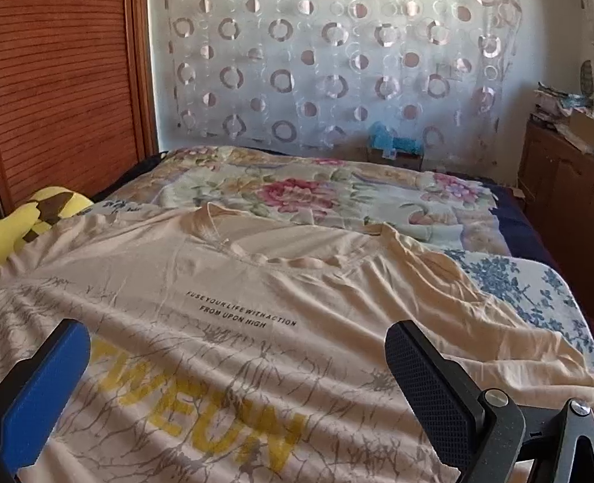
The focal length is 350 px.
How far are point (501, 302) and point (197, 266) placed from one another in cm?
28.4

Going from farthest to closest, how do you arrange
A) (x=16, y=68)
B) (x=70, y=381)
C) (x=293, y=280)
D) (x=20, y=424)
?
(x=16, y=68), (x=293, y=280), (x=70, y=381), (x=20, y=424)

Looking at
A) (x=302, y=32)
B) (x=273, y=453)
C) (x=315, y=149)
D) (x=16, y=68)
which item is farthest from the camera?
(x=315, y=149)

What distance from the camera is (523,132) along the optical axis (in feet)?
5.75

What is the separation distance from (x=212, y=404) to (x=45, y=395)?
15.0 centimetres

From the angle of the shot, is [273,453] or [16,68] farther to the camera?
[16,68]

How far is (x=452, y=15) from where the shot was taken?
5.053 feet

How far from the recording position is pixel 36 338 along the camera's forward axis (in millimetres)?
218

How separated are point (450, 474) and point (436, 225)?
35.57 inches

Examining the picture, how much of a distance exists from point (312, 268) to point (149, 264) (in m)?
0.16

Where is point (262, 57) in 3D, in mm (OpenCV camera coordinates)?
(-168, -1047, 1852)

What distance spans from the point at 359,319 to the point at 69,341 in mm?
230

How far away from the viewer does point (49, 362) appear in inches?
2.87

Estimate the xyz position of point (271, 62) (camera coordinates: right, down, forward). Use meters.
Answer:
(-0.117, -1.014, 1.860)

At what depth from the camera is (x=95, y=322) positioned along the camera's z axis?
251 mm

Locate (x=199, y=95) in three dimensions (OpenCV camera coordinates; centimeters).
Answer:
(-57.8, -90.3, 201.8)

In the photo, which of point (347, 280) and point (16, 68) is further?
point (16, 68)

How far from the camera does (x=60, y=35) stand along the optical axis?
74.3 cm

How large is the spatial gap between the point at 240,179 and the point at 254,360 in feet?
3.38

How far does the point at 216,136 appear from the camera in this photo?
212.8 centimetres

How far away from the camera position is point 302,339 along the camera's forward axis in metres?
0.26

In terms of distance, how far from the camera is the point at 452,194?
3.975 ft

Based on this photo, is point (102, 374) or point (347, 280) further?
point (347, 280)
